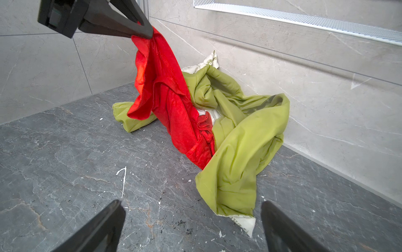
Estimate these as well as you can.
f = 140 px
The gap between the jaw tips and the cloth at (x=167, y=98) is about 7 inches.
